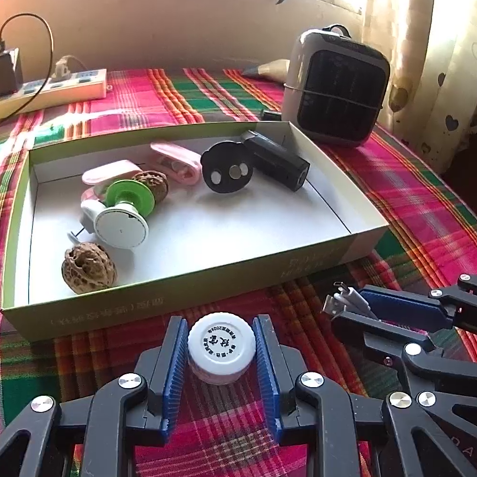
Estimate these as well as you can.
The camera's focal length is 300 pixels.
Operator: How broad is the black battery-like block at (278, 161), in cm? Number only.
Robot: 2.9
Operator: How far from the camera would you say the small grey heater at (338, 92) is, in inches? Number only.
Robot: 10.6
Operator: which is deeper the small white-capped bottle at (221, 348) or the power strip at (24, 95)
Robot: power strip
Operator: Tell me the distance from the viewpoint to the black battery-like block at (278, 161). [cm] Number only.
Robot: 23.4
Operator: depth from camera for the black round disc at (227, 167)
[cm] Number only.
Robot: 22.4
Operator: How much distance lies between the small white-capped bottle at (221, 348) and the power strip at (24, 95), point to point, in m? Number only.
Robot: 0.412
